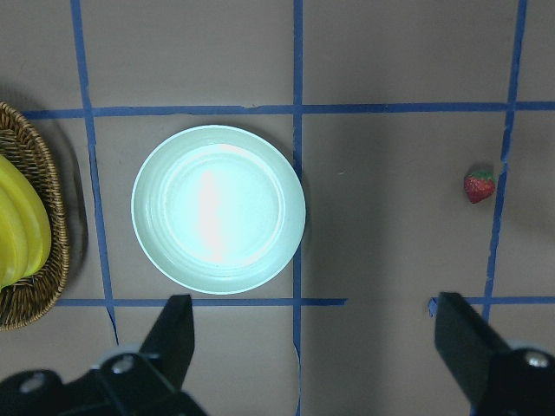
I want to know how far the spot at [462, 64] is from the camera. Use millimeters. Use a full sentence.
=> The z-distance from the camera to the spot at [462, 64] is 440 millimeters.
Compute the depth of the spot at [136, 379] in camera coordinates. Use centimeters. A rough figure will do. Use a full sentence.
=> The estimated depth of the spot at [136, 379] from the camera is 9 centimeters.
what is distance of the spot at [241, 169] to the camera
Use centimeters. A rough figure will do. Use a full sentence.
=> From the lens, the spot at [241, 169] is about 46 centimeters away.
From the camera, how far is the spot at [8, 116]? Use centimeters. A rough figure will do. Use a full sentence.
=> The spot at [8, 116] sits 43 centimeters from the camera.
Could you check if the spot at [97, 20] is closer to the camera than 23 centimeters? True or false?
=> False.
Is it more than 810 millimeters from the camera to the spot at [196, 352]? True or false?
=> False.
